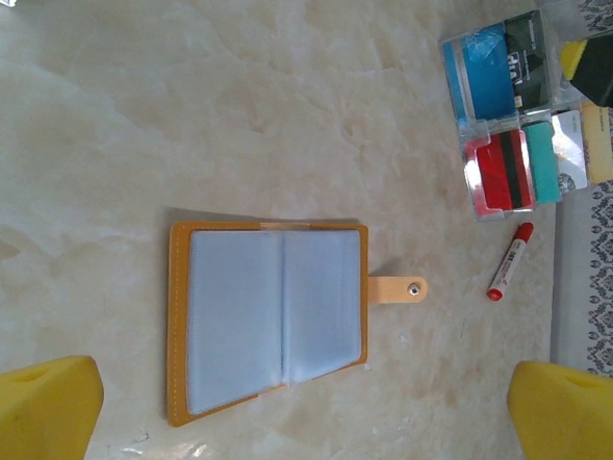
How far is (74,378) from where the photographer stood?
0.08 metres

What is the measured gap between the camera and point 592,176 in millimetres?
446

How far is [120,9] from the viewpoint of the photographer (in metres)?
0.19

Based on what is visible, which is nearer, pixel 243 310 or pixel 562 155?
pixel 243 310

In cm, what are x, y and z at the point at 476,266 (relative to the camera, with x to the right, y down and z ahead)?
(19.2, 4.2, 46.4)

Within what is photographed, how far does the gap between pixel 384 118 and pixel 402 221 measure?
0.09 meters

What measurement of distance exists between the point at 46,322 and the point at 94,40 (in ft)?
0.42

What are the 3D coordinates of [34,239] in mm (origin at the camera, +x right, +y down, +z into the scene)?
(-113, 4, 167)

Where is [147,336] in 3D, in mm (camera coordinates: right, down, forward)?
(-79, 53, 200)

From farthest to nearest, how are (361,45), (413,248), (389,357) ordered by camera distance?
(413,248) → (389,357) → (361,45)

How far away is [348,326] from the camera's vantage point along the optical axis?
292 mm

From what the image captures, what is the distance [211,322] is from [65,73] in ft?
0.45

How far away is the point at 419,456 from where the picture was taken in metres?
0.38

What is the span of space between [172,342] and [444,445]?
335 millimetres

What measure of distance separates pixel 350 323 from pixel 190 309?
0.416ft

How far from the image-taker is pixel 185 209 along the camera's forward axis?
8.47 inches

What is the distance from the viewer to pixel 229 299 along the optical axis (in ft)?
0.73

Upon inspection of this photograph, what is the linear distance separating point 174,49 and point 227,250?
109mm

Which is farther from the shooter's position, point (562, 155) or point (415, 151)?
point (562, 155)

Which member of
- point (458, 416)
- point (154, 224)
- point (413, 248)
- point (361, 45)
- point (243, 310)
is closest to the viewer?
point (154, 224)

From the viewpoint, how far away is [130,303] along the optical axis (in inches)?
7.68

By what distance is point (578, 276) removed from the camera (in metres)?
0.71
